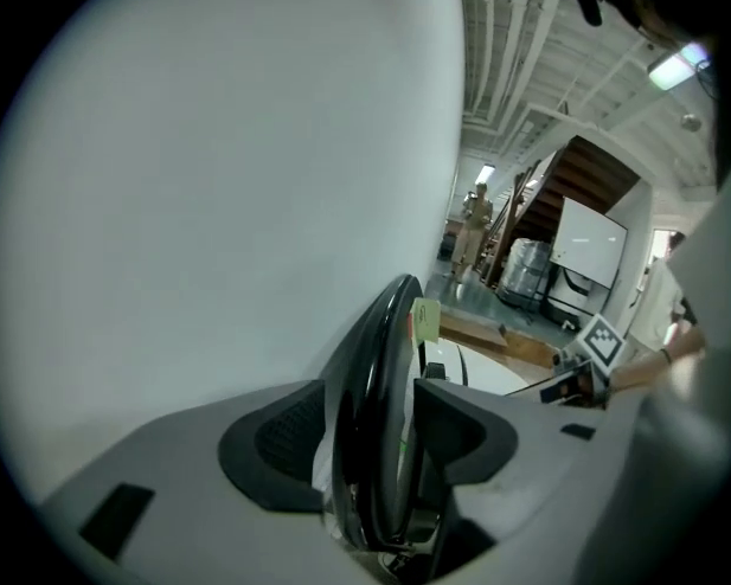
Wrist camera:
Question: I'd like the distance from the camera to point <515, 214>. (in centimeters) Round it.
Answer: 272

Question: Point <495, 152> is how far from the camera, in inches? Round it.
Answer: 84

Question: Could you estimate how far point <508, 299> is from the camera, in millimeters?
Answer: 2391

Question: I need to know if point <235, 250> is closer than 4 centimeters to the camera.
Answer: No

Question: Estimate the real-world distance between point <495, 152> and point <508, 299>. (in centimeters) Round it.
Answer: 250

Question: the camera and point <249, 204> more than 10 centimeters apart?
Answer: No

